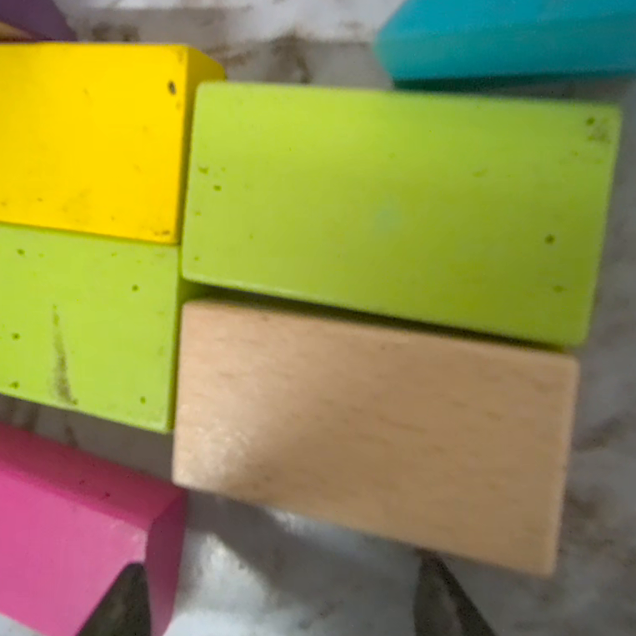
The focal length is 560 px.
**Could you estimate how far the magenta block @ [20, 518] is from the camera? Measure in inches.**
Approximately 4.1 in.

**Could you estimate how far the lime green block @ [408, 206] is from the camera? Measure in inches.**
Approximately 3.1 in.

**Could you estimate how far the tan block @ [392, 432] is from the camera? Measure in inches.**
Approximately 3.2 in.

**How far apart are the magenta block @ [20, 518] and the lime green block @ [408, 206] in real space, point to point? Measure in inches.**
Approximately 3.4 in.

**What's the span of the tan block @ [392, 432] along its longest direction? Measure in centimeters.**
Approximately 5.8 cm.

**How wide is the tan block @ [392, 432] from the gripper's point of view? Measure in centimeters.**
Approximately 2.9 cm.

